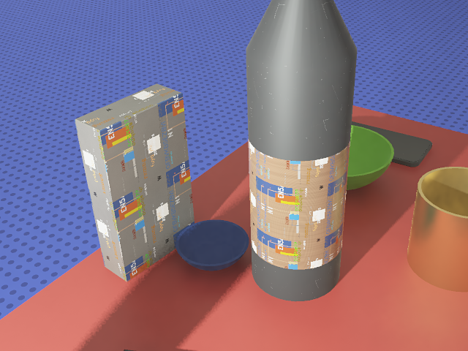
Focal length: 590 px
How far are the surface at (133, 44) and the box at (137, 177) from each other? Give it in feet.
10.8 ft
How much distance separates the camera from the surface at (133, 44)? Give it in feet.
12.1 ft
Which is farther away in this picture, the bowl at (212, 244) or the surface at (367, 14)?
The surface at (367, 14)
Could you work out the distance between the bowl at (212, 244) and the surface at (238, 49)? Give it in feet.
10.0 ft
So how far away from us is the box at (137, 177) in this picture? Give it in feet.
1.8 ft
